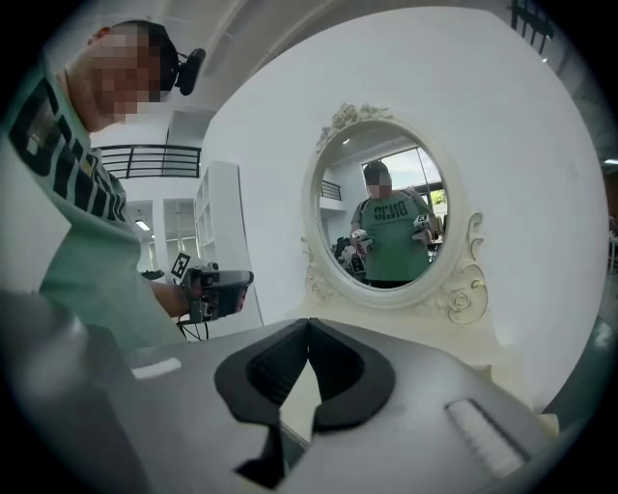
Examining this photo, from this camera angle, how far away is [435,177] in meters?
0.303

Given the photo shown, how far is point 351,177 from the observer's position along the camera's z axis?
49.2 centimetres

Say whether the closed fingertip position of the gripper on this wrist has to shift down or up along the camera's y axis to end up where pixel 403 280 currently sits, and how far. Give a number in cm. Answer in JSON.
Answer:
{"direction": "down", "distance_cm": 5.3}

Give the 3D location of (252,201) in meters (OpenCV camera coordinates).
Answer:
(-0.396, -0.318, 0.955)

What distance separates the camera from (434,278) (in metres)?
0.318

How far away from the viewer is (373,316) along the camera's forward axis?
46.0 cm

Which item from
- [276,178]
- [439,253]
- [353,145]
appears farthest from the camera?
[276,178]

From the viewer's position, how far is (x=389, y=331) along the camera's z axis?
1.375 ft

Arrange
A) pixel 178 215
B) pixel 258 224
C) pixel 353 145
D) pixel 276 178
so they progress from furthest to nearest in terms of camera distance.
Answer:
pixel 178 215 > pixel 258 224 > pixel 276 178 > pixel 353 145

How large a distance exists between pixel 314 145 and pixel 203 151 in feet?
10.729

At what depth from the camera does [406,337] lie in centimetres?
37.9

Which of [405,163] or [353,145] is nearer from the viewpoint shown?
[405,163]

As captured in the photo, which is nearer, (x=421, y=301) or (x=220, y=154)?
(x=421, y=301)

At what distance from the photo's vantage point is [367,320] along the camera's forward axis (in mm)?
476

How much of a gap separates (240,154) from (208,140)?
199.9 cm

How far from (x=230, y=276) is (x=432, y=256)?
50.4cm

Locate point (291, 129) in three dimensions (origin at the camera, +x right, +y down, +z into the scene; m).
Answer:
(-0.090, -0.577, 0.604)

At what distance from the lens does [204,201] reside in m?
1.054

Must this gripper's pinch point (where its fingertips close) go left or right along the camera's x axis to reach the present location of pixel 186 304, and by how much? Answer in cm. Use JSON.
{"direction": "left", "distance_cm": 24.0}

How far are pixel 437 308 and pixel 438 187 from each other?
33.7cm

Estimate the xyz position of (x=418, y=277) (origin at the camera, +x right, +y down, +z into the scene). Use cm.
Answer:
(32.9, 9.3, 37.6)

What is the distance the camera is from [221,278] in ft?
0.820

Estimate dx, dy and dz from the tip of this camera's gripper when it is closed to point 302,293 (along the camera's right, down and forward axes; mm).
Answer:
(-26, 181, 597)

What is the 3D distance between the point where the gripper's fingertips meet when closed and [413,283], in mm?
419

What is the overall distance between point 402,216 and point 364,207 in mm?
132

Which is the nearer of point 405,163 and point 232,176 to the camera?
point 405,163

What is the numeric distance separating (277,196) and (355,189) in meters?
0.424
